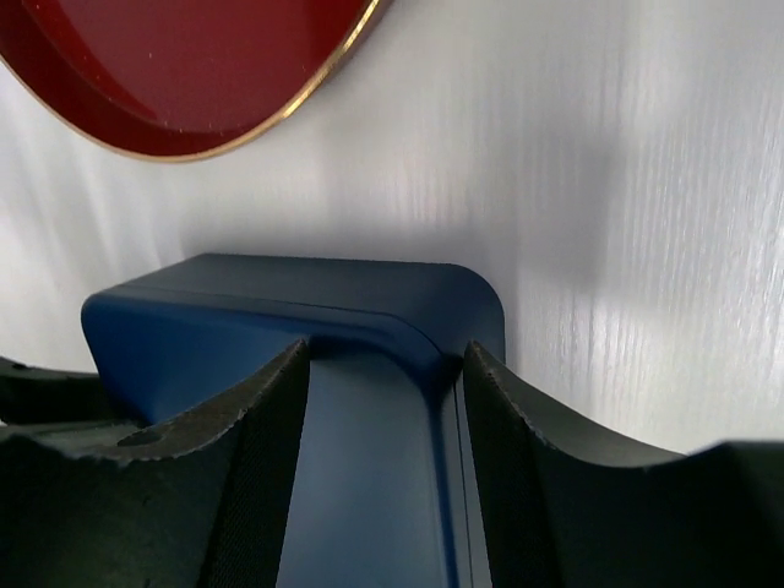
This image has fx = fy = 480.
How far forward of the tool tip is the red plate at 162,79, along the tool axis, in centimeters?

~13.7 cm

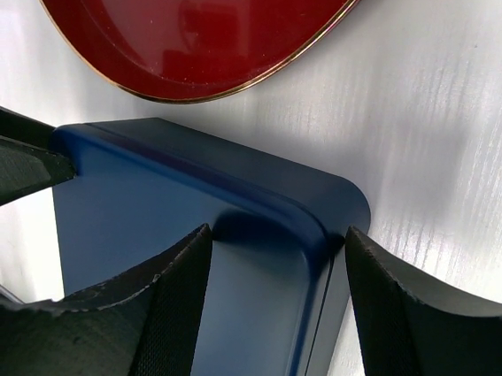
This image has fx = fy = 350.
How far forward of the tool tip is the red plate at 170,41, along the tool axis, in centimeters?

~13.1 cm

